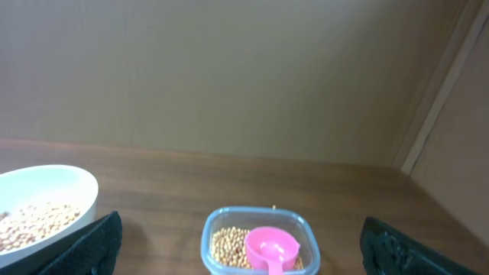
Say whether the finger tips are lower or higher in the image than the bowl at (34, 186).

lower

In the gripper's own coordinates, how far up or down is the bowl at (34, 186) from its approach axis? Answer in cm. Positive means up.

-15.6

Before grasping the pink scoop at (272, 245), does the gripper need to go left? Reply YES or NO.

NO

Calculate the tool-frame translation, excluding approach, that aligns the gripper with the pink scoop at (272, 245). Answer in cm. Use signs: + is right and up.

4.4, -22.8

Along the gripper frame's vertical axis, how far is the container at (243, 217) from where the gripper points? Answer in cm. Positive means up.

-21.1

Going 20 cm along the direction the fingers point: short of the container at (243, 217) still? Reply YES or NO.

YES

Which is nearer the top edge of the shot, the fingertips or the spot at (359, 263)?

the fingertips

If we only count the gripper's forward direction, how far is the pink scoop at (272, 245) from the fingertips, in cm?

19.5

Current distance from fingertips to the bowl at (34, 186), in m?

0.433

